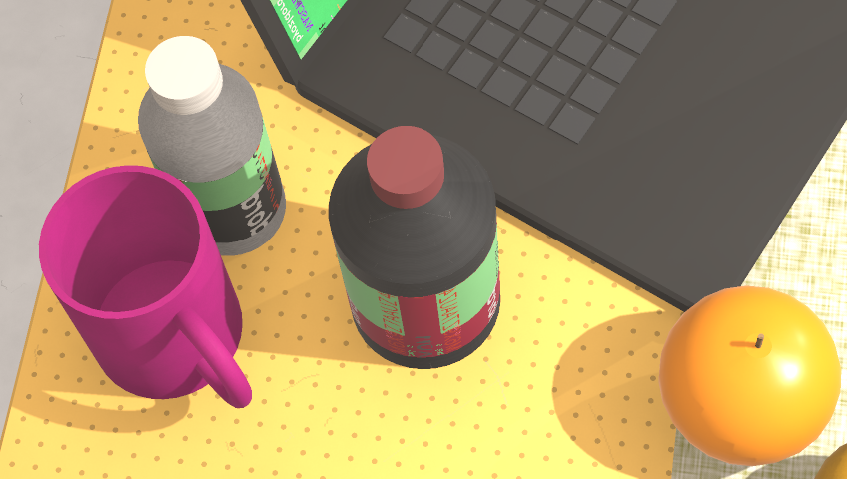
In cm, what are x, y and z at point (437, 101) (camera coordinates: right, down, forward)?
(0.7, -6.6, 85.3)

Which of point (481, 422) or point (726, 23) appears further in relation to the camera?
point (726, 23)

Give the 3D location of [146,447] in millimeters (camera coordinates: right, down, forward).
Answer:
(-124, 94, 802)

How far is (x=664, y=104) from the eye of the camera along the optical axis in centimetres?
84.5

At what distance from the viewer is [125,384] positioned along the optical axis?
0.80 meters

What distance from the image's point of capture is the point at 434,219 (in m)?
0.71

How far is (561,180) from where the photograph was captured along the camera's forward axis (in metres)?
0.83

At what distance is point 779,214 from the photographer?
32.22 inches

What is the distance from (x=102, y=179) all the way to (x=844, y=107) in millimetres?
346

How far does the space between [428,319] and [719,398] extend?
0.13 m

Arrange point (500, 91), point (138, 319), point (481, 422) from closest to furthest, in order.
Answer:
1. point (138, 319)
2. point (481, 422)
3. point (500, 91)

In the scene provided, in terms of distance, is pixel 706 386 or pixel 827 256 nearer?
pixel 706 386

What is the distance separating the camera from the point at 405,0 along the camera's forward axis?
878 mm

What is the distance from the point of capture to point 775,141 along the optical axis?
83.4cm

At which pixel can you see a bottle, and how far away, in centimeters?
(212, 142), 75.0 centimeters

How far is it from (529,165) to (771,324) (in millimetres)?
155

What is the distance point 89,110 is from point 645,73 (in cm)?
27.2

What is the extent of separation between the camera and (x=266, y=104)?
0.87 meters
